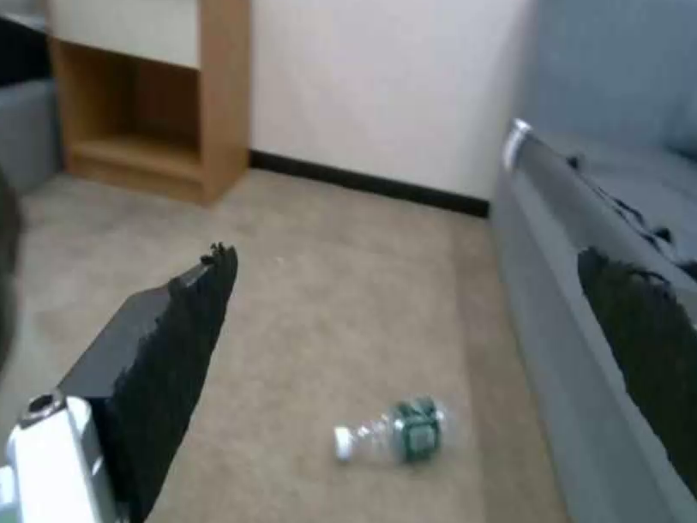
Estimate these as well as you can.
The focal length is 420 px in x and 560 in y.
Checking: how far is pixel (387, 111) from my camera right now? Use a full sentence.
Pixel (387, 111) is at a depth of 133.0 cm.
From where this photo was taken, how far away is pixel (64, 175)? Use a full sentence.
The depth at pixel (64, 175) is 119.5 cm.
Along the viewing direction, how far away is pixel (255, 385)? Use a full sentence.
From the viewpoint of this photo, pixel (255, 385) is 68.2 cm away.
